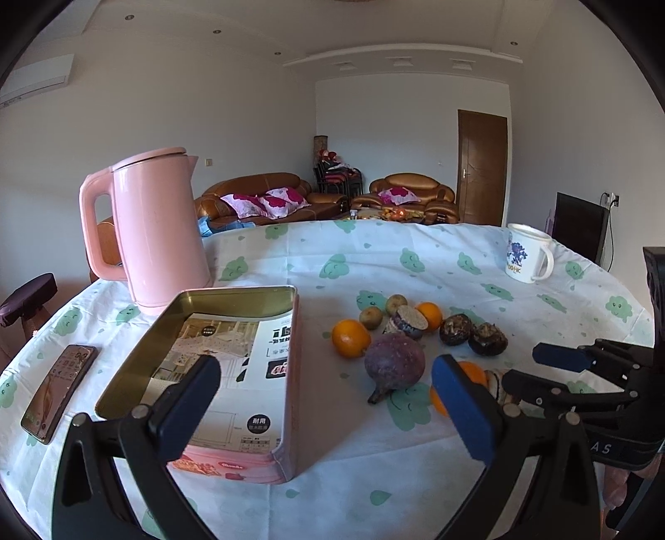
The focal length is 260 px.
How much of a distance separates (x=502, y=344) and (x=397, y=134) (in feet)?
14.50

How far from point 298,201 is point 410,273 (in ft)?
9.36

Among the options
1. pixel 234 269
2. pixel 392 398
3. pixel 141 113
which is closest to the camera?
pixel 392 398

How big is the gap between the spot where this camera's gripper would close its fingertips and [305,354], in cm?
12.3

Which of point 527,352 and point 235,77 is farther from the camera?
point 235,77

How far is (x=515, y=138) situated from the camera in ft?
8.79

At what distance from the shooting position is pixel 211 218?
2242 millimetres

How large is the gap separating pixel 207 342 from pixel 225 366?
4.9 cm

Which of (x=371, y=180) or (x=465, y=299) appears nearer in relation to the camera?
(x=465, y=299)

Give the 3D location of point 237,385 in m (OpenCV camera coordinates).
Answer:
(-0.078, 0.090, 0.205)

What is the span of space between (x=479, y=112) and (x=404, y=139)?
146.1 cm

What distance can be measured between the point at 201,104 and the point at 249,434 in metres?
3.18

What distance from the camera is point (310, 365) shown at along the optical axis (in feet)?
0.76

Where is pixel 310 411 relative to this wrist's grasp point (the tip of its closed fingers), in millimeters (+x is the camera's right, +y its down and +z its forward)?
(-12, 67, 54)

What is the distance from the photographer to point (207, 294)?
0.924ft

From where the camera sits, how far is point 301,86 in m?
3.46

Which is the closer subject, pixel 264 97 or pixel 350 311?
pixel 350 311

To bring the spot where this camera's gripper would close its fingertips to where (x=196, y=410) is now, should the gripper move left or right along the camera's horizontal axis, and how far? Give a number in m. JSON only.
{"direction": "left", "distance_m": 0.048}

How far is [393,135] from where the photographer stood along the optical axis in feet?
12.04

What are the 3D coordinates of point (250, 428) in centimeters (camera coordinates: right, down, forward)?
(-5.7, 11.0, 16.6)

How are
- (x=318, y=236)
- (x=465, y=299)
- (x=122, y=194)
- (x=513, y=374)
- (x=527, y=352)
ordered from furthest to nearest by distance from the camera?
(x=318, y=236)
(x=465, y=299)
(x=122, y=194)
(x=527, y=352)
(x=513, y=374)

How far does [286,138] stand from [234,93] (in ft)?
4.16

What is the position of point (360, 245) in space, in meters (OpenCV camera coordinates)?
(0.064, -0.070, 0.460)

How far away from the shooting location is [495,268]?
432mm

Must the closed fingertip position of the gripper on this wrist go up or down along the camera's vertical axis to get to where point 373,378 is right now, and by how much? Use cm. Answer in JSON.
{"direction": "down", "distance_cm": 4.1}

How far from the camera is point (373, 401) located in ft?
0.61

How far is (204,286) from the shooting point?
1.178 ft
